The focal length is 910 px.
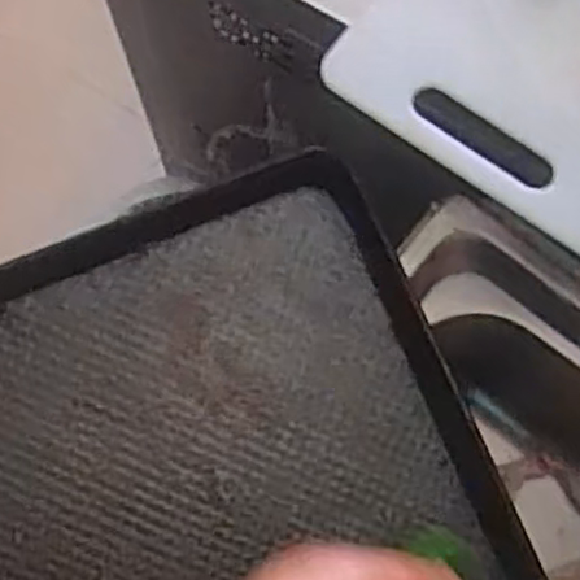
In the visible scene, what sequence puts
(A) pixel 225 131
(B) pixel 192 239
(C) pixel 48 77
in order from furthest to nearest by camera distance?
(C) pixel 48 77, (A) pixel 225 131, (B) pixel 192 239

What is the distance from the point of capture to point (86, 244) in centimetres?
59.2

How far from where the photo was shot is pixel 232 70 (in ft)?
2.377

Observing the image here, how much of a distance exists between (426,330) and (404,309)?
0.020 m

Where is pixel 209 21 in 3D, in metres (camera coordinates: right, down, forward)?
(-0.058, -0.192, 0.673)

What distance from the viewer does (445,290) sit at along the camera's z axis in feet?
2.098

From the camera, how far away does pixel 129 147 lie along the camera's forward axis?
1.741m

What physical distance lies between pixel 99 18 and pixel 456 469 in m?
1.283

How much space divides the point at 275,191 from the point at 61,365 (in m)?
0.178

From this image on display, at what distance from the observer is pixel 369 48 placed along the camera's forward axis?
0.561 meters

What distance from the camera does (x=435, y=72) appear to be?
55.0 centimetres

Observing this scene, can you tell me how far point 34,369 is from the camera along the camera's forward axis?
0.581 m

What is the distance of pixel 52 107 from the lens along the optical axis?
1715 mm

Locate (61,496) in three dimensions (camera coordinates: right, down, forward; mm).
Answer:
(-144, 130, 569)

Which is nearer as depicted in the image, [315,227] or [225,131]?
[315,227]

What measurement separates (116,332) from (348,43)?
232 mm

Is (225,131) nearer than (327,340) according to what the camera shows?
No

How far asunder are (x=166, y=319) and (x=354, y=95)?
0.604 feet

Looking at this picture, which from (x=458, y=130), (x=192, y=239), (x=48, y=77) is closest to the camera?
(x=458, y=130)

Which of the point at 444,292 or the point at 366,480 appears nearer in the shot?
the point at 366,480

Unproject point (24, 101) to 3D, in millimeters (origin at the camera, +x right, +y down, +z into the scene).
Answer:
(-488, -343, 1715)

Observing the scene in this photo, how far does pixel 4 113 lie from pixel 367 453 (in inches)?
53.65

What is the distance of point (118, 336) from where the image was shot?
0.589m
